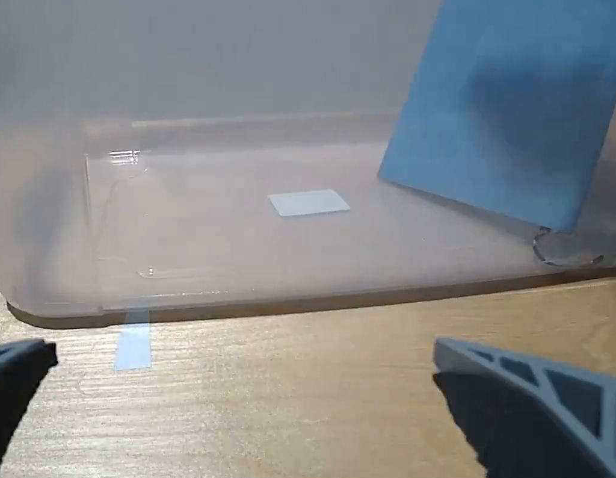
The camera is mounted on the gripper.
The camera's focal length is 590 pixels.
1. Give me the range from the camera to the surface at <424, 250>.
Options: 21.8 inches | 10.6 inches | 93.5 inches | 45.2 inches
10.6 inches
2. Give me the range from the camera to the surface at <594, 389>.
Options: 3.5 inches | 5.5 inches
3.5 inches
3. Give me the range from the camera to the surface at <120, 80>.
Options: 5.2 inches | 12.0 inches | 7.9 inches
7.9 inches
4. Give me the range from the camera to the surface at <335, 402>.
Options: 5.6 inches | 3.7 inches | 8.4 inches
8.4 inches
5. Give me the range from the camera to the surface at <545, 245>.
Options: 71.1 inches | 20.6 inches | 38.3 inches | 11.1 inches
11.1 inches
